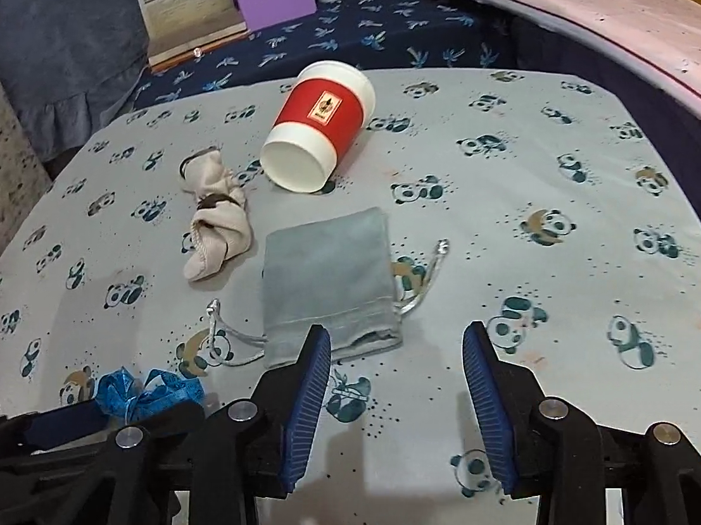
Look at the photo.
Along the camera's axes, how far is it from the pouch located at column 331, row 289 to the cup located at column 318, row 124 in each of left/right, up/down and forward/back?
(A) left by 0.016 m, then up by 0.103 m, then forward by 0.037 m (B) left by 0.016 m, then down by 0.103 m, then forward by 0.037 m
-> A
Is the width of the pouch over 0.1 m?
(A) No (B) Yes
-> A
